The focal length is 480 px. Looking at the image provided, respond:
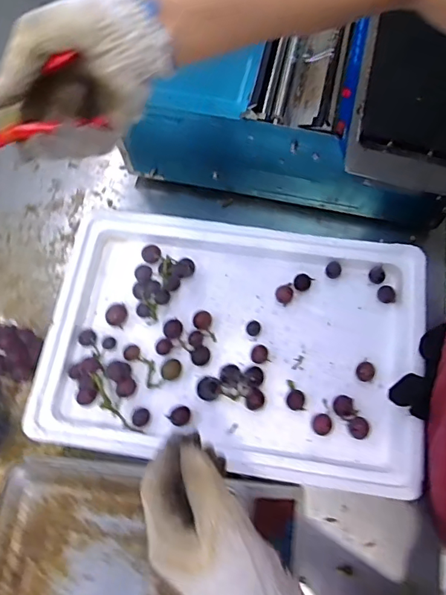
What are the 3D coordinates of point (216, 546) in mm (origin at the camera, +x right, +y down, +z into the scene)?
(-4, 153, 292)

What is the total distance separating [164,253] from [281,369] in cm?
22.2

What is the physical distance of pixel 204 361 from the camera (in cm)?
58.8

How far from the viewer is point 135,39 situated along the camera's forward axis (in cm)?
33.1

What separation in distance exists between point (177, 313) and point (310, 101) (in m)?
0.304

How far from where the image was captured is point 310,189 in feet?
2.083

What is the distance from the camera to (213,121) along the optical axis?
0.550 meters

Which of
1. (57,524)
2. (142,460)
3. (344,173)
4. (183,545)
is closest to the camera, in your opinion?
(183,545)

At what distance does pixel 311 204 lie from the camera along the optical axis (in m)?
0.667

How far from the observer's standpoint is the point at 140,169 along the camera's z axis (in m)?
0.683

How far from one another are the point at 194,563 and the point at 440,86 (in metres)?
0.607

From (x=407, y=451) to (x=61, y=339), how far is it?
426mm

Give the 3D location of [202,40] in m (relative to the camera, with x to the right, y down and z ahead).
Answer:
(-0.015, -0.186, 0.346)

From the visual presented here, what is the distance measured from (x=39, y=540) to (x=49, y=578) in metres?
0.035

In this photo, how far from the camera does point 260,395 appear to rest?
22.23 inches

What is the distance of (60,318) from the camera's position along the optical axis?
1.949 ft

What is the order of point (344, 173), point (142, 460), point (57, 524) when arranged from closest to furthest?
point (57, 524), point (142, 460), point (344, 173)

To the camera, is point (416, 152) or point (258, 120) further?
point (416, 152)

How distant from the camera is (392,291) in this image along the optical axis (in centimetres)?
60.3

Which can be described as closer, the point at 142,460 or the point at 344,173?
the point at 142,460

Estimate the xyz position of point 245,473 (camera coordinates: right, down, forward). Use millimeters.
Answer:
(24, 192, 521)

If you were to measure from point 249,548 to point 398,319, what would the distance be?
0.393m

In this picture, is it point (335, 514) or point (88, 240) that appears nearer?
point (335, 514)
